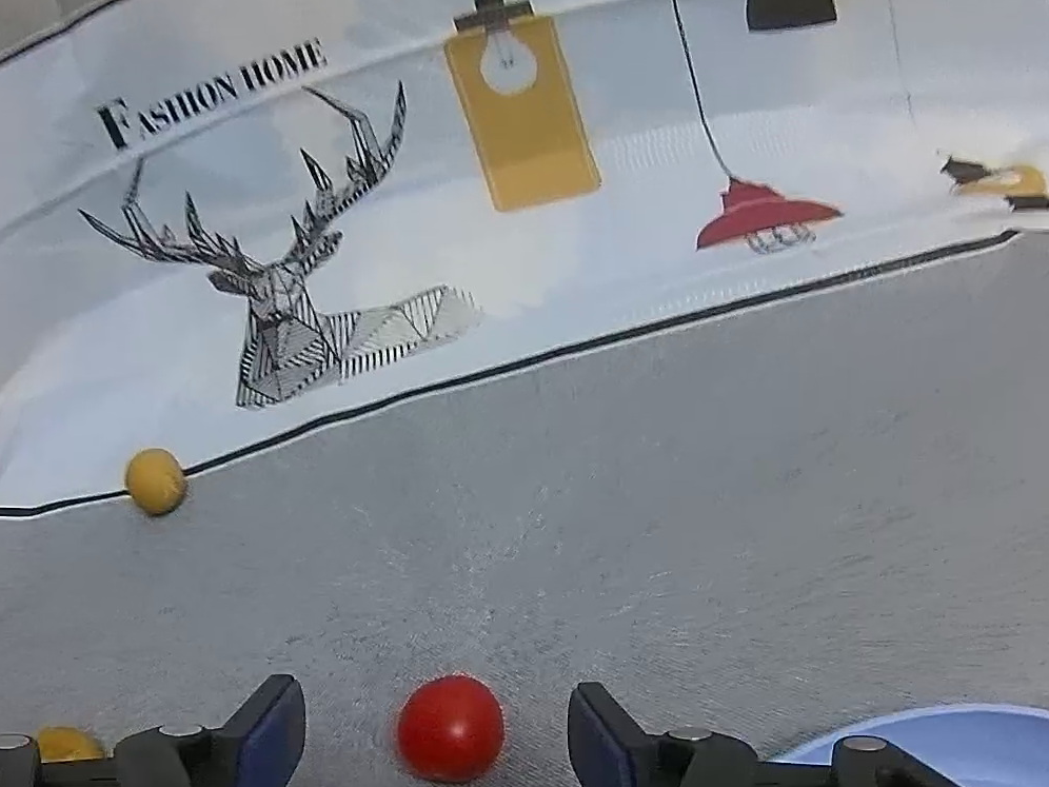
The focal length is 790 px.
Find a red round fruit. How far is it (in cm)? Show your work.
Pixel: (453, 720)
Opposite edges: (397, 728), (503, 728)
Size in pixels = 503 − 397 = 106 px
Physical size ≈ 3.0 cm
Distance from the camera = focal length × physical size / size in pixels = 790 × 3.0 / 106 = 22.4 cm
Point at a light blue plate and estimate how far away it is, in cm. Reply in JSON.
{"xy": [1037, 768], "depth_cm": 15.3}
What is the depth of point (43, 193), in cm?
38.2
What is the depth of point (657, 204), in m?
0.375
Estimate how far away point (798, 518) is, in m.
0.244
